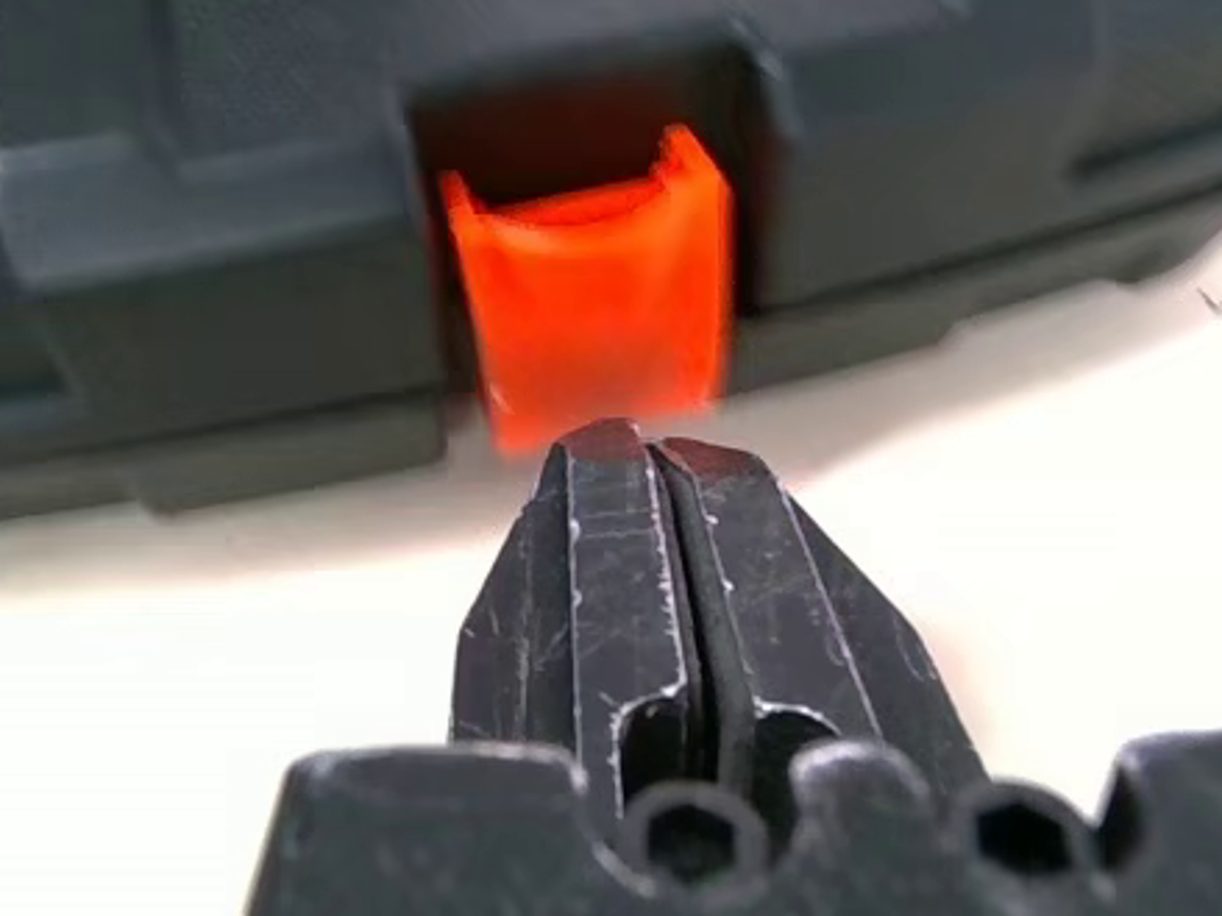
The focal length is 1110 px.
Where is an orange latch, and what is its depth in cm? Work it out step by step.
Position in the image: (597, 290)
Endpoints: (473, 317), (731, 261)
Size in pixels = √((731 − 473)² + (317 − 261)²) = 264 px
Physical size ≈ 2.8 cm
Depth = focal length × physical size ÷ size in pixels = 1110 × 2.8 ÷ 264 = 11.8 cm
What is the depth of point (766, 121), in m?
0.101
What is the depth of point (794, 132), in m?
0.101
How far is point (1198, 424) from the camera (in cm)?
15.7
